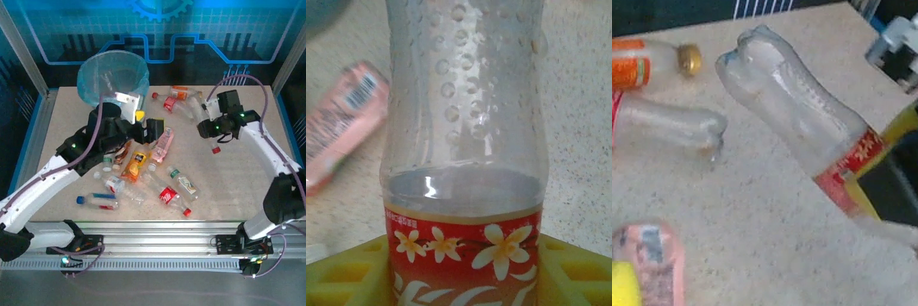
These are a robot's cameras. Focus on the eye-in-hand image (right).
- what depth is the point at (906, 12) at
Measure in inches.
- about 32.1 inches
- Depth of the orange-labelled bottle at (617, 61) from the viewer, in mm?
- about 555 millimetres
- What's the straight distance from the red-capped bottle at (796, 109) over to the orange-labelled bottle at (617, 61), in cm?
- about 28.9 centimetres
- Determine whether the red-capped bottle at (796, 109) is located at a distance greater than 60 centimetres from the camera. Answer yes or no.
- no
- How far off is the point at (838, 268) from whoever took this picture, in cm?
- about 51.3 centimetres
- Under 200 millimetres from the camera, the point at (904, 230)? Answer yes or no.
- no
